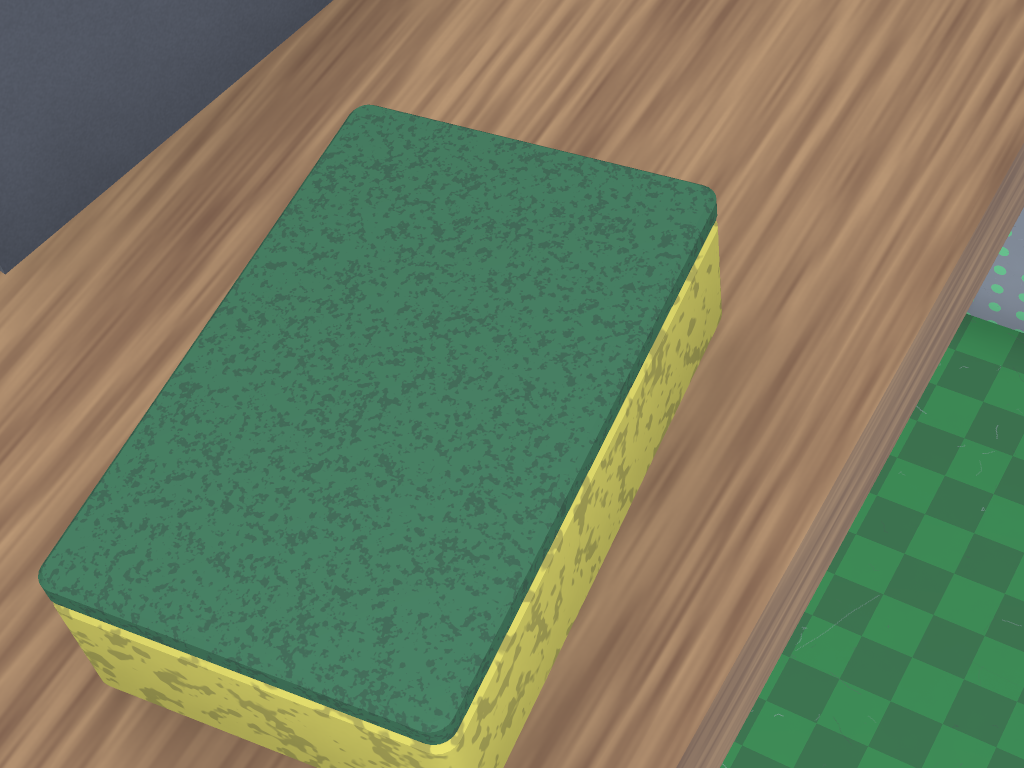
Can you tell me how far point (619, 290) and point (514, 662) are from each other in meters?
0.064

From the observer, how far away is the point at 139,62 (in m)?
0.362

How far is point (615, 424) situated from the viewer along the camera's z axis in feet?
0.940

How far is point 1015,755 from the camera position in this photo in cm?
122.1

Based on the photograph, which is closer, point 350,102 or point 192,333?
point 192,333

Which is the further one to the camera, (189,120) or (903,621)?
(903,621)

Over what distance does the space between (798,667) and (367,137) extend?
1.016m

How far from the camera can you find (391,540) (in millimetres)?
269

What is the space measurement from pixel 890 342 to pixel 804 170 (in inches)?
1.80

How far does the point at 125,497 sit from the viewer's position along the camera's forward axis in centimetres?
28.0

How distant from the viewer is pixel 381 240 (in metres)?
0.307

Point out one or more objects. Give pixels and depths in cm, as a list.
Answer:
- sponge [398, 448]: 28.0 cm

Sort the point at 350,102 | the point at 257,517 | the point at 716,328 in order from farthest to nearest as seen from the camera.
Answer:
the point at 350,102
the point at 716,328
the point at 257,517

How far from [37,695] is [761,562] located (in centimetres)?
12.4

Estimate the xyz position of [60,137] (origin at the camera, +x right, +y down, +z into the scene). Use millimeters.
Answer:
(-90, -49, 355)

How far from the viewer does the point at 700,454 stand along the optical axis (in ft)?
1.027

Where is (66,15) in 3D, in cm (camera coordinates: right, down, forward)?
(-8.5, -7.0, 34.1)

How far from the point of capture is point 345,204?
1.027ft
